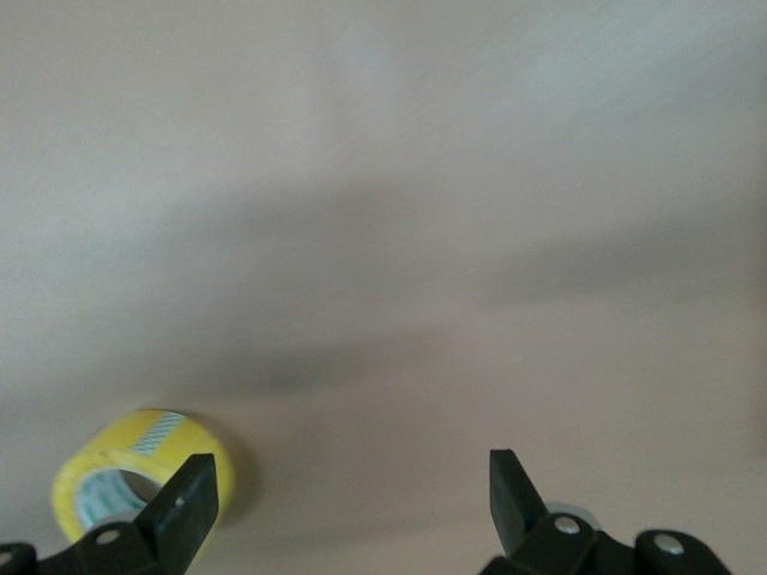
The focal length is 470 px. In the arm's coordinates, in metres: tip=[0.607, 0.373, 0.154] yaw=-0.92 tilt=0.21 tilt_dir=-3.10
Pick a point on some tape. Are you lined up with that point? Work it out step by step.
Tape: at (113, 476)
Spot straight below the gripper: (394, 314)
Gap right in the picture ≈ -0.184 m
Gap up in the picture ≈ -0.101 m
Picture right, in the arm's axes = (cos(yaw), sin(yaw)) = (cos(-0.92), sin(-0.92)) = (0.606, -0.796)
Picture up, in the arm's axes = (-sin(yaw), cos(yaw)) = (0.796, 0.606)
Move = gap right * picture right + gap up * picture up = -0.184 * (0.606, -0.796) + (-0.101) * (0.796, 0.606) = (-0.192, 0.085) m
Target = tip + move = (0.607, 0.373) + (-0.192, 0.085) = (0.415, 0.458) m
Distance to move = sqrt((-0.192)^2 + 0.085^2) = 0.210 m
Lined up (within 0.02 m)? 0.210 >= 0.02, so no
